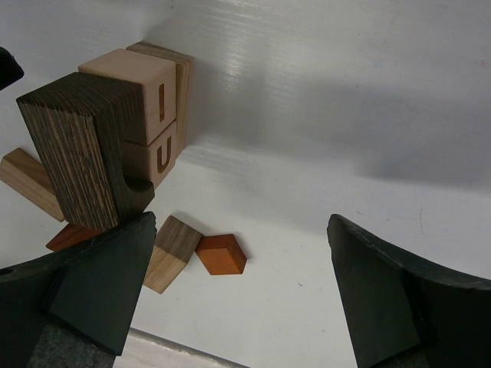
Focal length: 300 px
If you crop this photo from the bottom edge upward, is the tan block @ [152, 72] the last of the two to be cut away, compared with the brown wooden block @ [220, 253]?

yes

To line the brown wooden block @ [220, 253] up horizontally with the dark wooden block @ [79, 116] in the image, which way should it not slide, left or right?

right

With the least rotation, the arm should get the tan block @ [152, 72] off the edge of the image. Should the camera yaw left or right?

right

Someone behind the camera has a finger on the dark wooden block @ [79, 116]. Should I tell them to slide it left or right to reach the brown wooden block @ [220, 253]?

right

